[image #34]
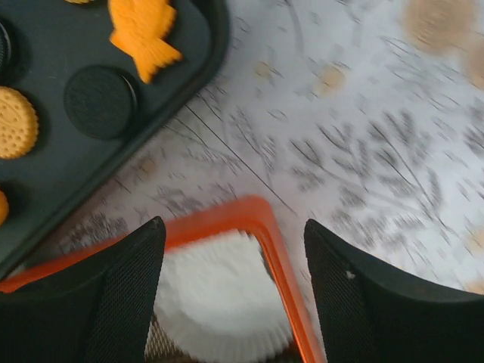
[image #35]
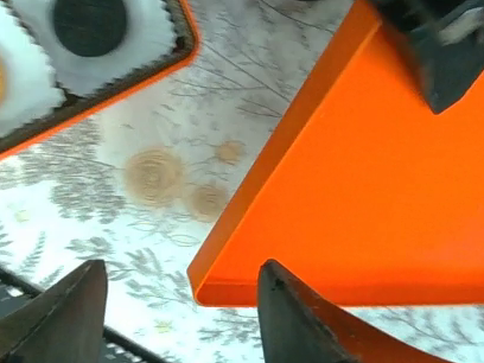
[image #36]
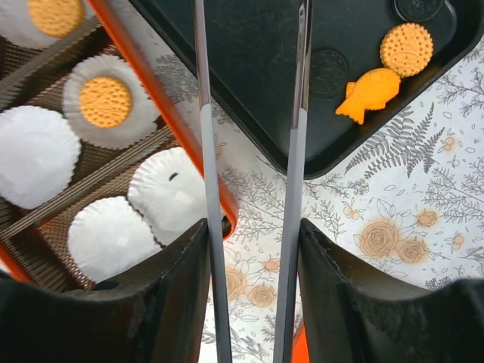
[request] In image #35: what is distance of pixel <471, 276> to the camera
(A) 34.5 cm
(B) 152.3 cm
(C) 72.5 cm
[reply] (A) 34.5 cm
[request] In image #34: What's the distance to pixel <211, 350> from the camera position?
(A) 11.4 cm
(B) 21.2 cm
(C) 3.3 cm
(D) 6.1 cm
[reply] (B) 21.2 cm
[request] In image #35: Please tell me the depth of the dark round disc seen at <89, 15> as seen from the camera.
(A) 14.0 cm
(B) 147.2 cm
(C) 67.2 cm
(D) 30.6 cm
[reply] (D) 30.6 cm
